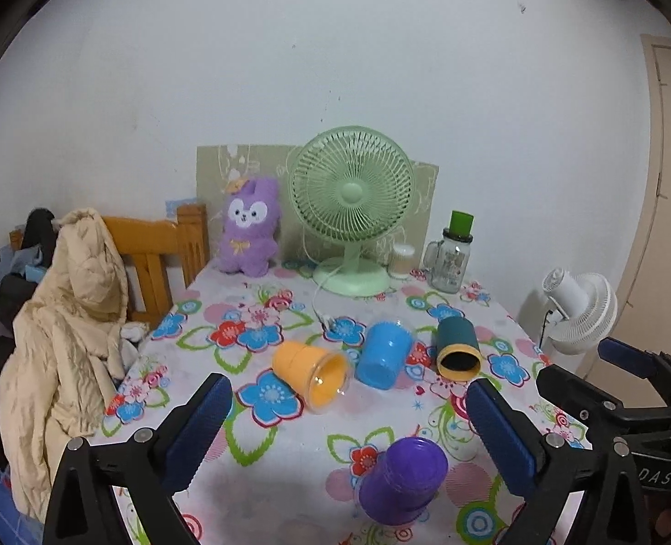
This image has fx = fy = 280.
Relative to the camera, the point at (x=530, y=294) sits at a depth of 82.1 cm.
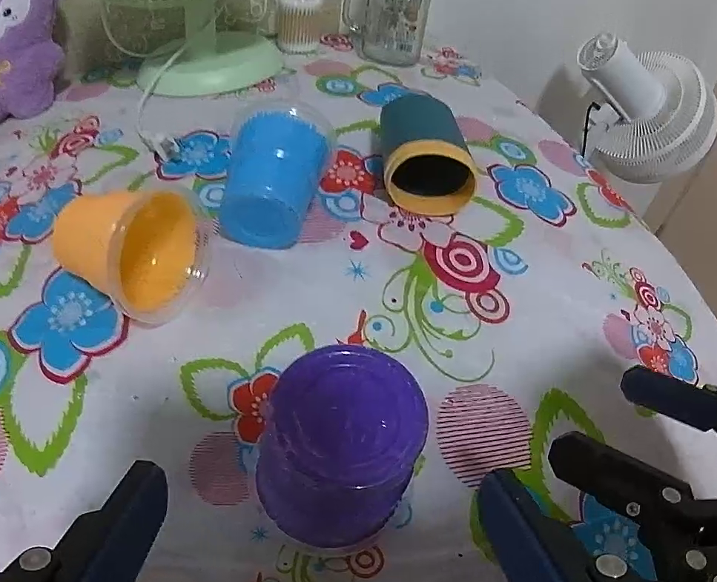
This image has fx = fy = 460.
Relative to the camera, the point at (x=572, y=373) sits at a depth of 26.1 cm.
